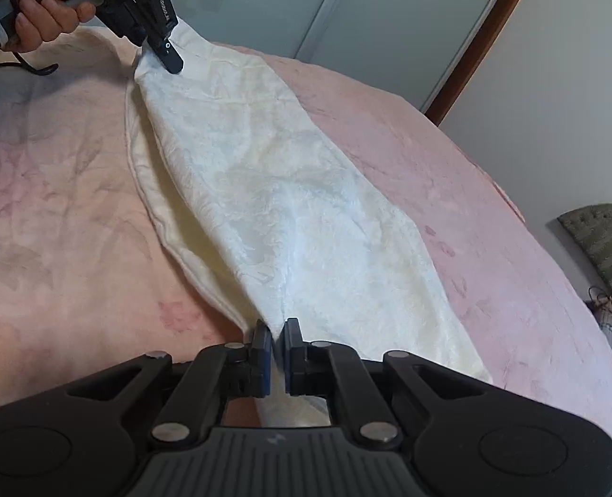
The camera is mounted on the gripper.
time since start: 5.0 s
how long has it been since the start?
5.0 s
Tell me which of point column 398, row 86 and the pink bed cover at column 42, row 212 sits nearer to the lens.
The pink bed cover at column 42, row 212.
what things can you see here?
white cloth, pink bedding, black grippers, part of a hand, wall, dark cushion-like thing
How much is the distance from point column 398, row 86 to the pink bed cover at column 42, row 212?
Approximately 143.6 cm.
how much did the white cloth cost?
can't tell from the photo
What is the depth value of point column 111, row 382?
Approximately 7.2 cm.
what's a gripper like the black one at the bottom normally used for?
grabbing and holding things
Estimate the distance that separates point column 291, row 16 and point column 527, row 150.
Approximately 105.8 cm.
